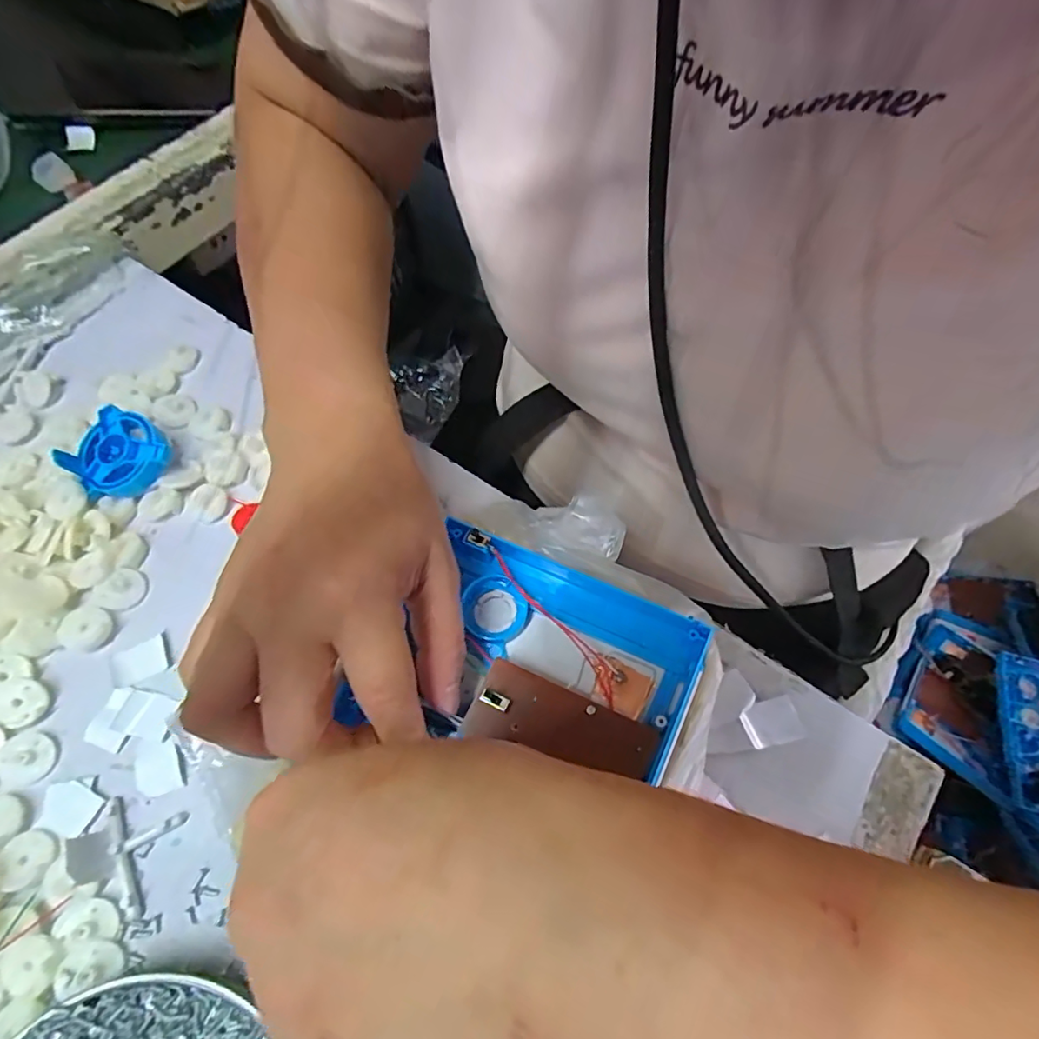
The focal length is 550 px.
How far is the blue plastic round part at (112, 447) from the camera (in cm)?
31.4
